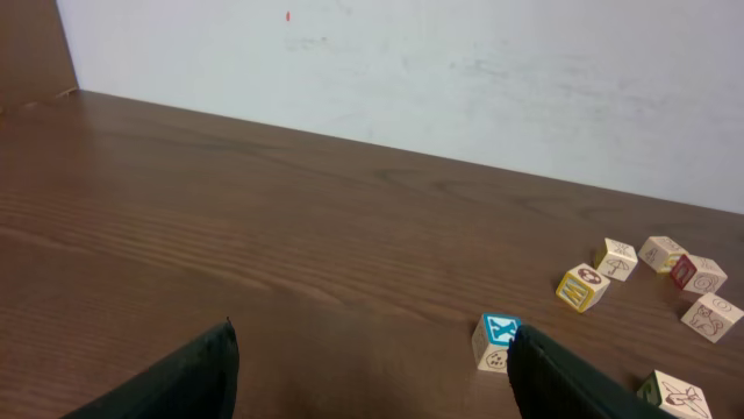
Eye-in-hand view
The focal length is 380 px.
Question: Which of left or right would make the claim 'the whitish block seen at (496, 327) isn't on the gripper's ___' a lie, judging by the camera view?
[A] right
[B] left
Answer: A

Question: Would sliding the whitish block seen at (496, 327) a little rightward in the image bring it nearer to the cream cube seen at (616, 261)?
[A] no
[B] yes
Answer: B

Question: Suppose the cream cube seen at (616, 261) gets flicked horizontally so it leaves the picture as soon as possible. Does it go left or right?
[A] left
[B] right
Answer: B

